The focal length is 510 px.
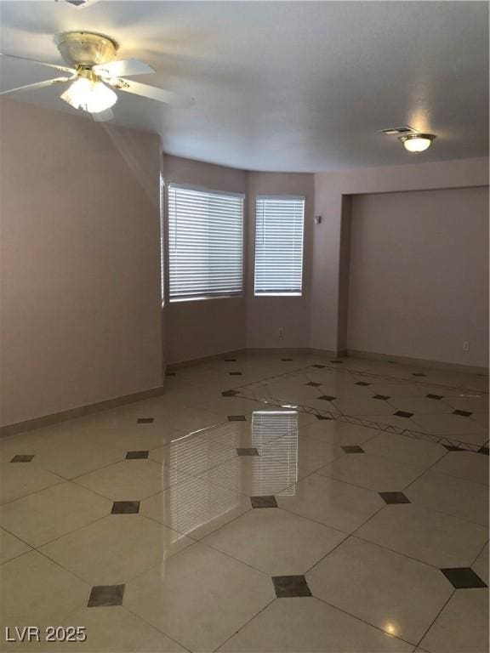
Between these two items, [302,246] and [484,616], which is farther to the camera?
[302,246]

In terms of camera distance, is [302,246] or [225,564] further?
[302,246]

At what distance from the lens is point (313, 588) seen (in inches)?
94.8

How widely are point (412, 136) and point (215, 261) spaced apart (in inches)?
126

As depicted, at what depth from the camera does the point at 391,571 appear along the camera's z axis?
2.55m

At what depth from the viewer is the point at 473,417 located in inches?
195

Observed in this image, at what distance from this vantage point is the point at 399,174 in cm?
679

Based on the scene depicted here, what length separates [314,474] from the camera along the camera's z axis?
3.67 m

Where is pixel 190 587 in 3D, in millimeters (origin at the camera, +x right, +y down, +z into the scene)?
(-254, 1224, 2408)

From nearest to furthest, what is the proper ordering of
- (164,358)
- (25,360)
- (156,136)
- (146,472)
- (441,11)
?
1. (441,11)
2. (146,472)
3. (25,360)
4. (156,136)
5. (164,358)

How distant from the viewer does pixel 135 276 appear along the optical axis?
5.21 meters

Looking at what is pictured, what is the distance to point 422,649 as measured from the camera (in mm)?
2049

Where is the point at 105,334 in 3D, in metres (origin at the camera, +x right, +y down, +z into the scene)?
(-1.36, 0.08, 4.98)

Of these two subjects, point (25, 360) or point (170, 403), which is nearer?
point (25, 360)

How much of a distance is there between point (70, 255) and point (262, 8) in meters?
2.83

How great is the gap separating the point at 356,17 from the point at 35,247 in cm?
305

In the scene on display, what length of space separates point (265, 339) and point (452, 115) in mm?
4390

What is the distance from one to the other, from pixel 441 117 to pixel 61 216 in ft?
11.1

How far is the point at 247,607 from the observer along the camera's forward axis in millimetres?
2273

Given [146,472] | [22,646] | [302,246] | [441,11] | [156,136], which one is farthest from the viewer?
[302,246]

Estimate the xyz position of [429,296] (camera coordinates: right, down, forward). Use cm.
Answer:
(253, -41, 704)

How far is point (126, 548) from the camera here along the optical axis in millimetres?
2715

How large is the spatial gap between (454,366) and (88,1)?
20.2 ft
